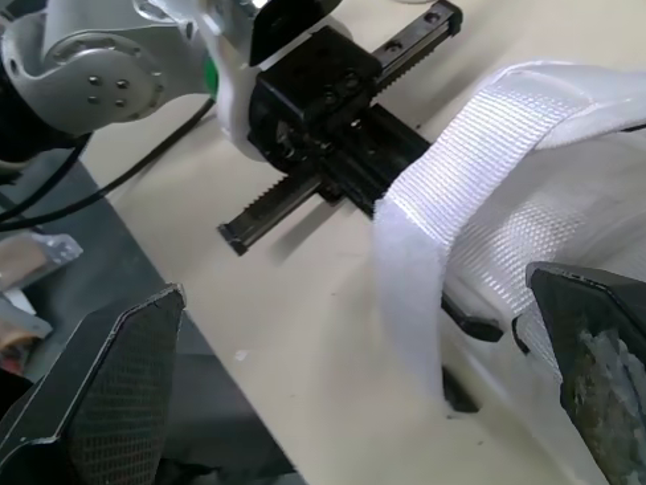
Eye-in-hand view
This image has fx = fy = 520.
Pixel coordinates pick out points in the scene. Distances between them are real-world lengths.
Straight-line distance, pixel [403, 158] to pixel [403, 200]: 85mm.
Measured in 3D, the distance from pixel [621, 369] to pixel [501, 374] is 110mm.
Pixel [68, 366] sits 68mm from the camera.
The range from the camera to pixel [172, 350] is 94mm.
In camera coordinates, pixel [501, 374] has a depth of 177mm.
Along the camera's viewing axis, pixel [403, 158] is 209mm out.
